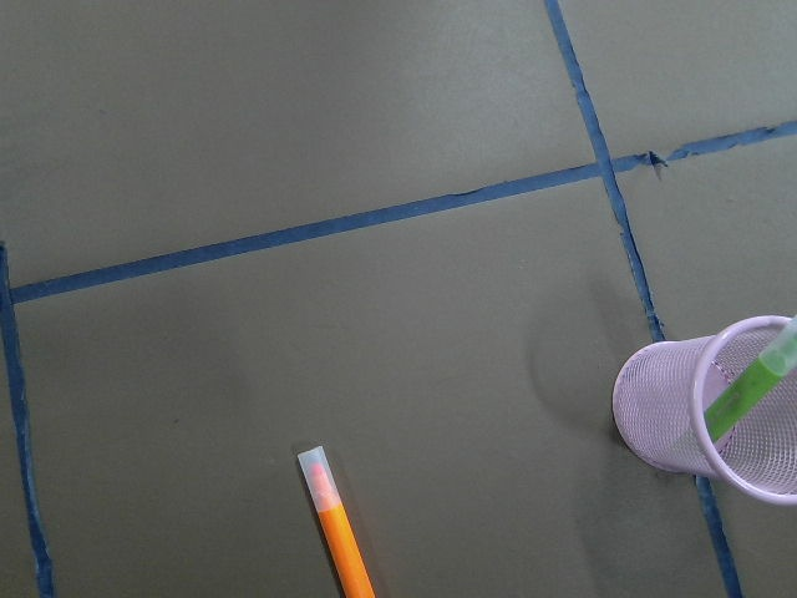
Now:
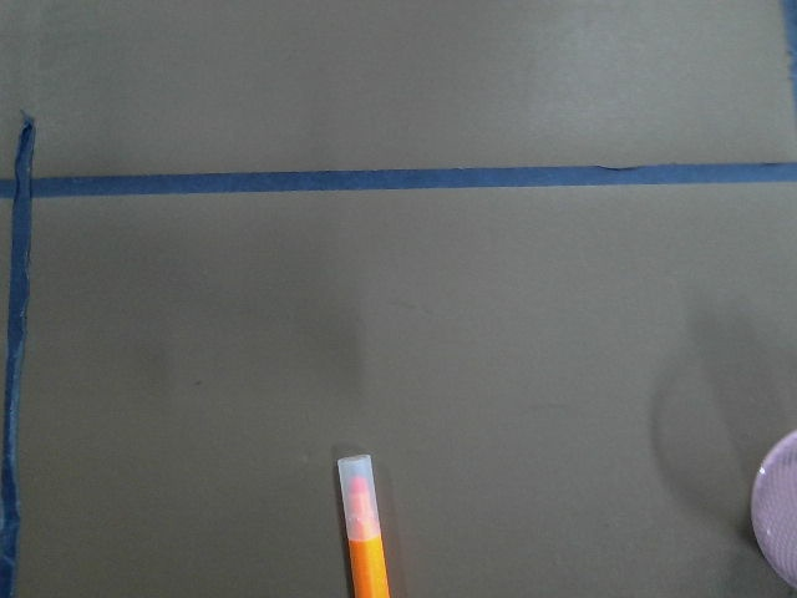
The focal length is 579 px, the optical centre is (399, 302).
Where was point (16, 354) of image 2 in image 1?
[24, 430]
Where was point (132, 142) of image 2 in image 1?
[87, 244]
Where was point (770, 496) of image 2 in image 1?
[622, 408]
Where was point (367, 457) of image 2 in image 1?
[320, 448]
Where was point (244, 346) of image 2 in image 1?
[208, 384]
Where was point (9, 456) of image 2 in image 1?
[33, 513]
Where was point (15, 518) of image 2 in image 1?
[47, 562]
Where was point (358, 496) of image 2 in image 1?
[318, 477]
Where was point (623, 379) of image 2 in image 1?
[501, 346]
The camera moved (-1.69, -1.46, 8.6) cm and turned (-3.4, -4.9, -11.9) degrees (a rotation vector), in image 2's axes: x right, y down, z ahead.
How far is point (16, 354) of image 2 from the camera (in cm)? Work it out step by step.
Same point in image 1: (24, 430)
Lens distortion: small
Corrected for the turn = (24, 430) rotated by (3.4, 4.9, 11.9) degrees = (79, 319)
Parallax in x = 79 - 16 = 63 px
Pixels from centre = 79 - 399 = -320 px
Depth = (focal length × move right - pixels from centre × move ahead) / parallax = (579 × (-1.69) - (-320) × 8.6) / 63 = (-978.51 - (-2752)) / 63 = 1773.49 / 63 = 28.2 cm
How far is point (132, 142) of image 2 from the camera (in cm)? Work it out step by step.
Same point in image 1: (87, 244)
Lens distortion: small
Corrected for the turn = (87, 244) rotated by (3.4, 4.9, 11.9) degrees = (166, 156)
Parallax in x = 166 - 132 = 34 px
Pixels from centre = 166 - 399 = -233 px
Depth = (focal length × move right - pixels from centre × move ahead) / parallax = (579 × (-1.69) - (-233) × 8.6) / 34 = (-978.51 - (-2003.8)) / 34 = 1025.29 / 34 = 30.2 cm
